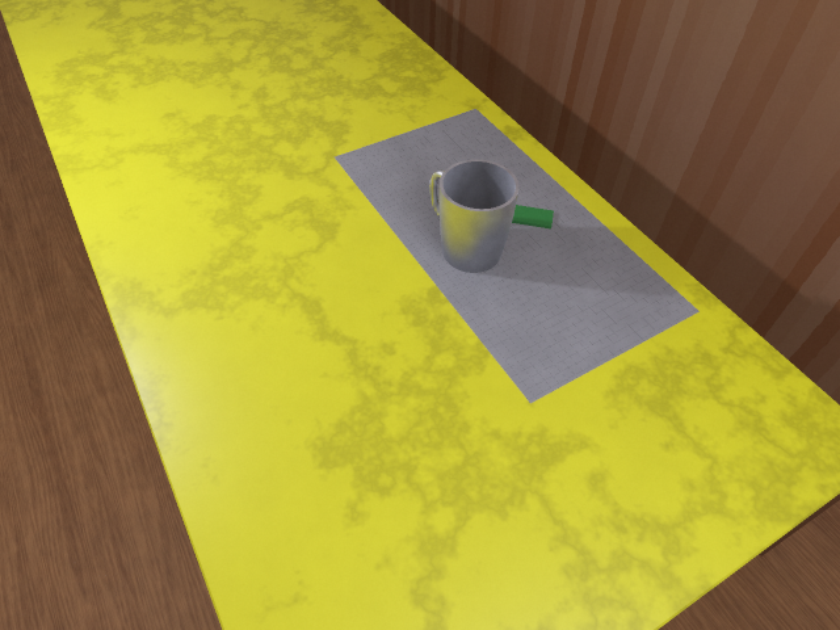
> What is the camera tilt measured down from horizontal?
52°.
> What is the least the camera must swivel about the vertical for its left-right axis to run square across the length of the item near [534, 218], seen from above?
78°.
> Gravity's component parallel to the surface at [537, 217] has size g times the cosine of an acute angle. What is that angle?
89°.
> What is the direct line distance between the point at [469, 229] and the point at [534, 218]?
0.166 meters.
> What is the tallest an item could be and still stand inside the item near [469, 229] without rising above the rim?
0.109 meters.
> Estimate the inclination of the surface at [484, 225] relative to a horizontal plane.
88°.
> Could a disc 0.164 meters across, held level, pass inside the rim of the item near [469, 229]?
Nope.
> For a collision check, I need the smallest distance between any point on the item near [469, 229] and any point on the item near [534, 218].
0.031 meters.
